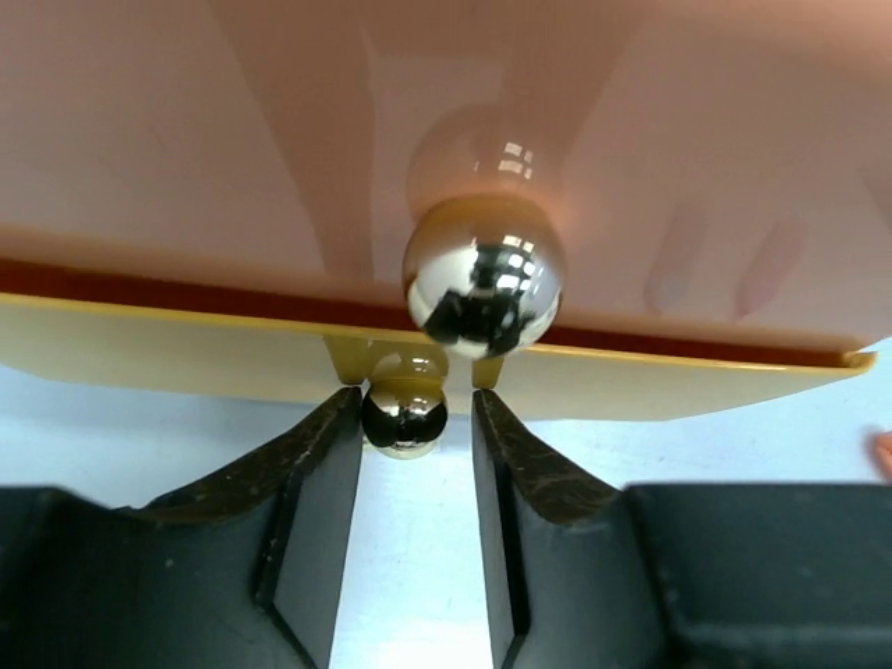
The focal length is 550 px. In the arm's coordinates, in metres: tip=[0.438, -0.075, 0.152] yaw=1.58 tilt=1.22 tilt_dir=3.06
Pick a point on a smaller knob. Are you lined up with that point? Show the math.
Smaller knob: at (404, 418)
Where the gripper would land if lowered vertically: (416, 401)
Offset right in the picture ≈ -0.004 m
Offset up in the picture ≈ -0.007 m
Picture right, in the arm's axes = (cos(yaw), sin(yaw)) = (cos(1.58), sin(1.58)) = (-0.009, 1.000)
Picture up, in the arm's axes = (-sin(yaw), cos(yaw)) = (-1.000, -0.009)
Move = offset right × picture right + offset up × picture up = -0.004 × (-0.009, 1.000) + (-0.007) × (-1.000, -0.009) = (0.007, -0.004) m
New position = tip + move = (0.438, -0.075) + (0.007, -0.004) = (0.445, -0.079) m
Length of the move = √(0.007² + (-0.004)²) = 0.008 m
Lined up (within 0.02 m)? 0.008 < 0.02, so yes
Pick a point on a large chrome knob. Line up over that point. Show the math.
Large chrome knob: at (482, 290)
Where the gripper would land if lowered vertically: (416, 401)
Offset right in the picture ≈ -0.007 m, after correcting for the viewing angle (in raw pixels, the point is right of the landing spot)
Offset up in the picture ≈ -0.003 m
Picture right, in the arm's axes = (cos(yaw), sin(yaw)) = (cos(1.58), sin(1.58)) = (-0.009, 1.000)
Picture up, in the arm's axes = (-sin(yaw), cos(yaw)) = (-1.000, -0.009)
Move = offset right × picture right + offset up × picture up = -0.007 × (-0.009, 1.000) + (-0.003) × (-1.000, -0.009) = (0.003, -0.007) m
New position = tip + move = (0.438, -0.075) + (0.003, -0.007) = (0.441, -0.082) m
Length of the move = √(0.003² + (-0.007)²) = 0.008 m
Already lined up (within 0.02 m)? 0.008 < 0.02, so yes
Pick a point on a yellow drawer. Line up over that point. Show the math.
Yellow drawer: at (167, 356)
Where the gripper would land if lowered vertically: (416, 401)
Offset right in the picture ≈ -0.063 m
Offset up in the picture ≈ 0.007 m
Picture right, in the arm's axes = (cos(yaw), sin(yaw)) = (cos(1.58), sin(1.58)) = (-0.009, 1.000)
Picture up, in the arm's axes = (-sin(yaw), cos(yaw)) = (-1.000, -0.009)
Move = offset right × picture right + offset up × picture up = -0.063 × (-0.009, 1.000) + 0.007 × (-1.000, -0.009) = (-0.006, -0.063) m
New position = tip + move = (0.438, -0.075) + (-0.006, -0.063) = (0.432, -0.138) m
Length of the move = √((-0.006)² + (-0.063)²) = 0.063 m
Already lined up (within 0.02 m)? 0.063 ≥ 0.02, so no
